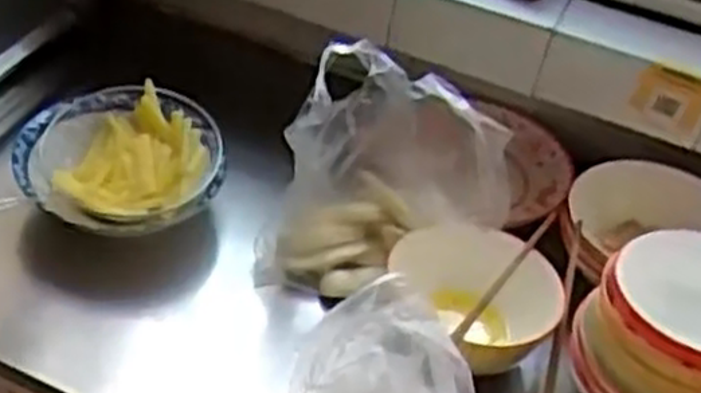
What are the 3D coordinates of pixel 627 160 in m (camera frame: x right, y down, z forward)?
(0.275, -0.038, 1.041)

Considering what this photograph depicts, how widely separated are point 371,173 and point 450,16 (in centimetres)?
19.6

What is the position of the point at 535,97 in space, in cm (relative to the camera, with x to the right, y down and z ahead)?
(18.5, -10.1, 103.5)

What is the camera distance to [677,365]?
773mm

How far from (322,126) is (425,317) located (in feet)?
0.765

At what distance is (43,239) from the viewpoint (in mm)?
897

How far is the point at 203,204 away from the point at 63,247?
13.6cm

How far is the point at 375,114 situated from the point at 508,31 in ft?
0.662

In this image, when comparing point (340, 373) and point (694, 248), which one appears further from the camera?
point (694, 248)

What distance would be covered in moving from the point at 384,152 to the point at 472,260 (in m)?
0.130

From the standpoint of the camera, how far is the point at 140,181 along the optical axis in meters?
0.950

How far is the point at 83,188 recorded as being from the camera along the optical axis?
0.930 m

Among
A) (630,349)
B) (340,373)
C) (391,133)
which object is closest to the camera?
(340,373)

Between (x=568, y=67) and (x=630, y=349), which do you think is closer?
(x=630, y=349)

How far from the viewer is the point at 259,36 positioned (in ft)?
3.900

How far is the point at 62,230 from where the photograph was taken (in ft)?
2.951

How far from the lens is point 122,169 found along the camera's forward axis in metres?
0.945

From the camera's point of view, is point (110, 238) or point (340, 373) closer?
point (340, 373)

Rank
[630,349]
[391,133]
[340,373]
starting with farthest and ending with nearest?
[391,133] → [630,349] → [340,373]

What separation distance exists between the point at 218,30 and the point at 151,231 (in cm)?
37.5

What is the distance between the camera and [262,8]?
111.3cm

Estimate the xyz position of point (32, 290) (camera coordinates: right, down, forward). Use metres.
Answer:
(-0.292, 0.087, 0.895)

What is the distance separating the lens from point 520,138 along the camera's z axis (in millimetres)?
1136
